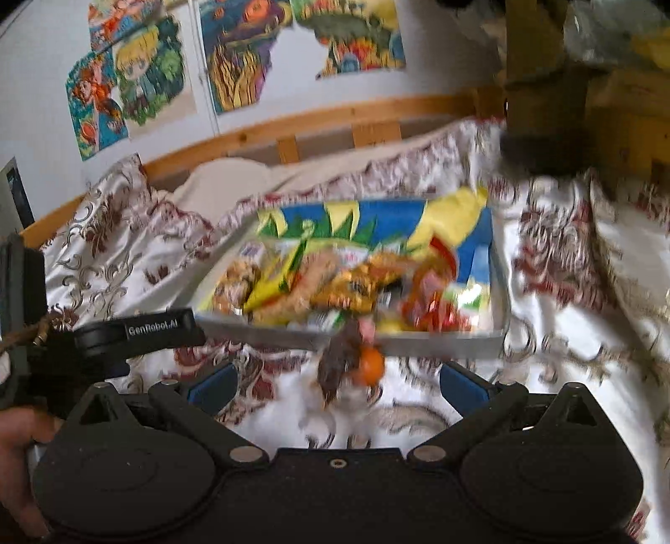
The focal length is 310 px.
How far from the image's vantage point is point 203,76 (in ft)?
2.17

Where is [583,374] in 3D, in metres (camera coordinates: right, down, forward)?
(0.184, 0.064, 0.176)

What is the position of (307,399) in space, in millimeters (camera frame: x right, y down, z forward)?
(-26, 91, 245)

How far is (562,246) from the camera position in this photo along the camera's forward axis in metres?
0.28

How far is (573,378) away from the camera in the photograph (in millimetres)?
177

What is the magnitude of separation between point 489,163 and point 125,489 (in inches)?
21.63

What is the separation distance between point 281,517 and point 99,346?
159 millimetres

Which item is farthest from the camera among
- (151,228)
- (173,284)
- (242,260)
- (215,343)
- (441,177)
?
(151,228)

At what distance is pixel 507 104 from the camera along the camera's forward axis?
35.2 centimetres

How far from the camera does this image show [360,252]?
38.5 centimetres

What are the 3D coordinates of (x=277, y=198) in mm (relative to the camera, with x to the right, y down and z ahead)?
(-132, -193, 638)

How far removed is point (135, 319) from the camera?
0.16 metres

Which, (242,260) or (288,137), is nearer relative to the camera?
(242,260)

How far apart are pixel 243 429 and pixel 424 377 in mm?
151

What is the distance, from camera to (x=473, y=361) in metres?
0.23

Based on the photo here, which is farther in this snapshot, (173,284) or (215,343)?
(173,284)

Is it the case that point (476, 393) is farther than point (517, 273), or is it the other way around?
point (517, 273)

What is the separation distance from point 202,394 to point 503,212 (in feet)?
1.40

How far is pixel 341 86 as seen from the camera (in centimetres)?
69.5

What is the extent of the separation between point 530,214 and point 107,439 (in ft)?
1.48

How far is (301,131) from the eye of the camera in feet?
2.32

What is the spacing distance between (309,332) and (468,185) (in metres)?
0.37

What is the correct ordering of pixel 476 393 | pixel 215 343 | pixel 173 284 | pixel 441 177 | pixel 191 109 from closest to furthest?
pixel 476 393, pixel 215 343, pixel 173 284, pixel 441 177, pixel 191 109
